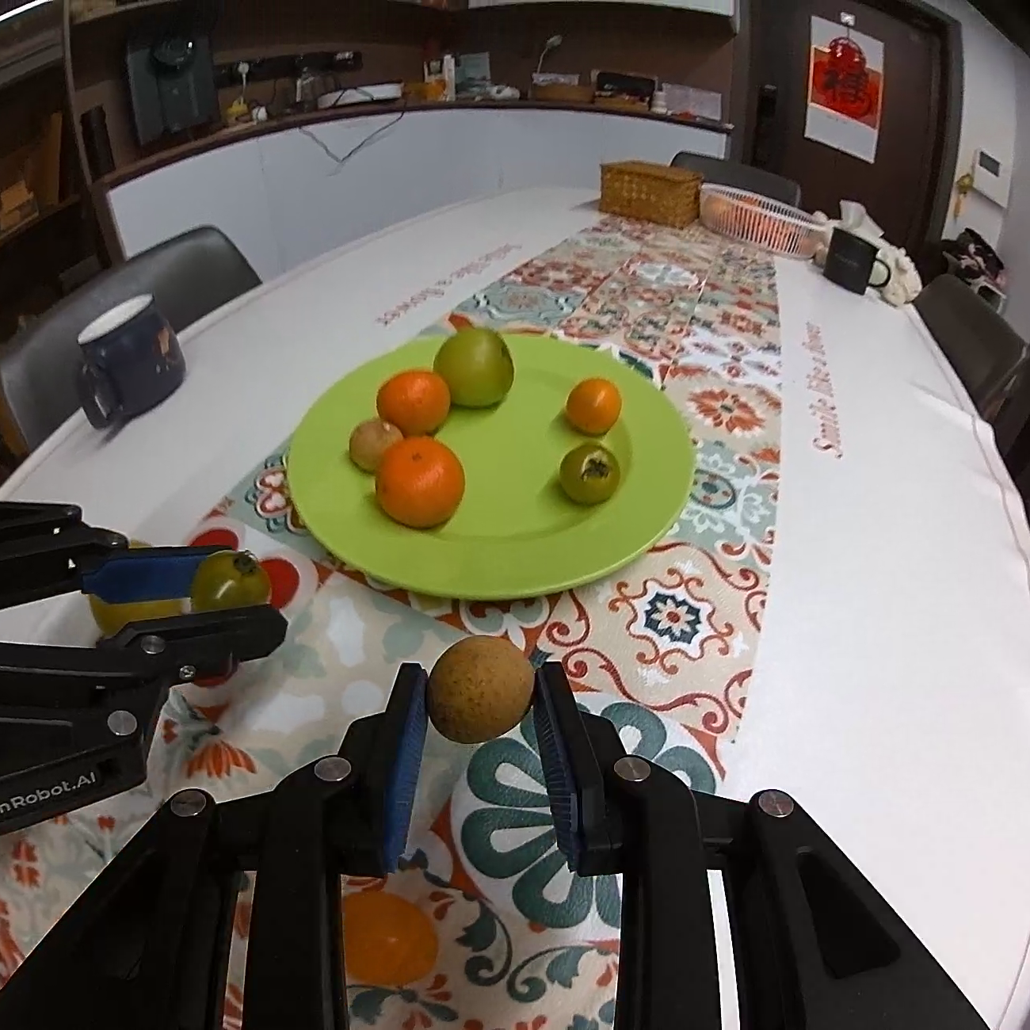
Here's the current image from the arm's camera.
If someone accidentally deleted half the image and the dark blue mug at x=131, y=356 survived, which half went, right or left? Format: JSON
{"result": "right"}
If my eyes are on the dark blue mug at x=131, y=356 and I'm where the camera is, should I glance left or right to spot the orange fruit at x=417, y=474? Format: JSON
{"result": "right"}
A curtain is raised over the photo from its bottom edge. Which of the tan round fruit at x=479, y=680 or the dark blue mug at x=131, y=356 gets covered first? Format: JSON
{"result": "the tan round fruit"}
